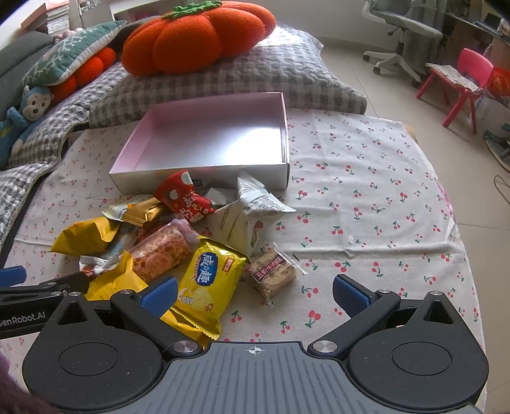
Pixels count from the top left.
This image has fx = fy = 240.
Operator: Would the object at (273, 272) go between two walls 2 cm apart? Answer yes or no.
Robot: no
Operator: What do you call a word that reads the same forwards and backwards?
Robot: A palindrome
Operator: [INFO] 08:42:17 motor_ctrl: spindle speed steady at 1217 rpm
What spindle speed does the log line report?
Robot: 1217 rpm
Operator: need distance the object at (273, 272) to the red pack at (183, 198)
(Unit: centimeters)
Robot: 12.2
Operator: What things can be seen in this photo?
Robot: There are snack packets, an open box, pillows, a plush pumpkin, a patterned sheet, chairs and a black gripper with blue tips.
Operator: Tell me the distance from the viewpoint to the empty pink box at (216, 143). (Unit: centimeters)
Robot: 37.7
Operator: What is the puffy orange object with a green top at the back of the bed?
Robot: It is a plush pumpkin cushion.
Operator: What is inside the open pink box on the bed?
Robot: Nothing is inside it, as the box is empty.
